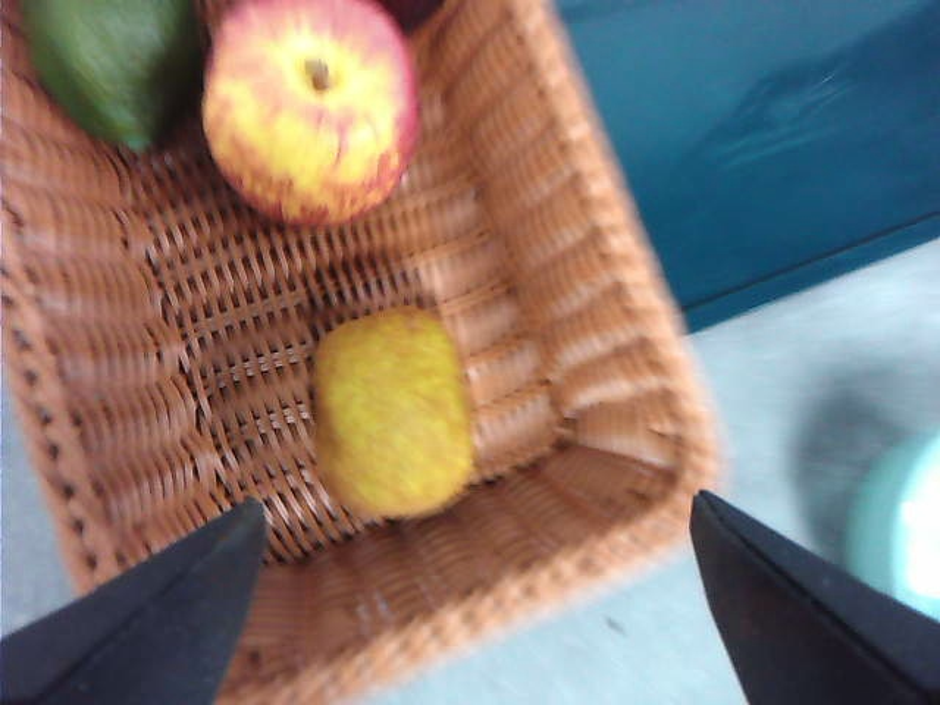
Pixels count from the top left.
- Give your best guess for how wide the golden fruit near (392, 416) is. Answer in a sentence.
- The real-world width of the golden fruit near (392, 416) is close to 5.0 cm.
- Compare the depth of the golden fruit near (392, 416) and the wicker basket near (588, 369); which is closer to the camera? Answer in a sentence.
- In this photo, of the golden fruit near (392, 416) and the wicker basket near (588, 369), the one closer to the camera is the golden fruit.
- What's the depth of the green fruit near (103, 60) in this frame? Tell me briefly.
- The green fruit near (103, 60) sits 21.3 cm from the camera.
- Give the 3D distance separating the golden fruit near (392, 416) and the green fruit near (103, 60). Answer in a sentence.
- The real-world distance between the golden fruit near (392, 416) and the green fruit near (103, 60) is approximately 14.6 cm.
